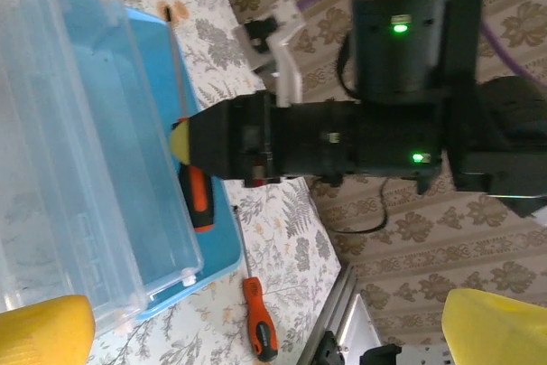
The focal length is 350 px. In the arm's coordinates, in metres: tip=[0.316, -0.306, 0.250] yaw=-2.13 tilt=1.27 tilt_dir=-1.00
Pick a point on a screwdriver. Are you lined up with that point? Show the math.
Screwdriver: at (261, 325)
Where the gripper would land if lowered straight down: left of the image
Error right in the image ≈ 0.289 m
Error up in the image ≈ 0.068 m
Image right, in the arm's axes = (cos(yaw), sin(yaw)) = (cos(-2.13), sin(-2.13)) = (-0.531, -0.848)
Image up, in the arm's axes = (-sin(yaw), cos(yaw)) = (0.848, -0.531)
Move = error right × image right + error up × image up = 0.289 × (-0.531, -0.848) + 0.068 × (0.848, -0.531) = (-0.096, -0.281) m
New position = tip + move = (0.316, -0.306) + (-0.096, -0.281) = (0.220, -0.587) m
Length of the move = √((-0.096)² + (-0.281)²) = 0.297 m
Lined up (within 0.02 m)? 0.297 ≥ 0.02, so no
